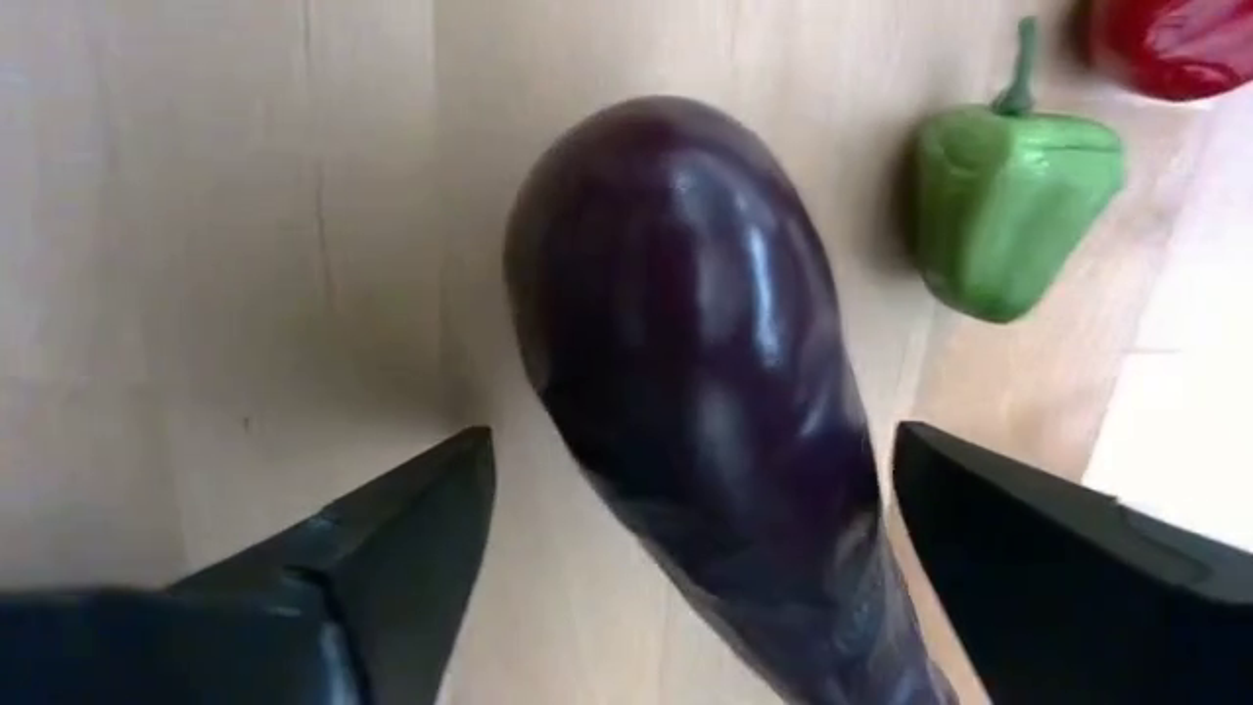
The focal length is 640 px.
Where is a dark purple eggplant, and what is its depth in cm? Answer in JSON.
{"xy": [697, 373], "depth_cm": 6.7}
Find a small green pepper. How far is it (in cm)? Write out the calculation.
Pixel: (1009, 187)
Edges: (940, 113), (1075, 248)
Span in pixels = sqrt((1075 - 940)^2 + (248 - 113)^2) = 191 px
True span: about 3.1 cm
Depth = focal length * true span / span in pixels = 640 * 3.1 / 191 = 10.4 cm
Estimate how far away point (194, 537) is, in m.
0.115
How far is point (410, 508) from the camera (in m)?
0.078
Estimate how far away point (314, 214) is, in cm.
10.0
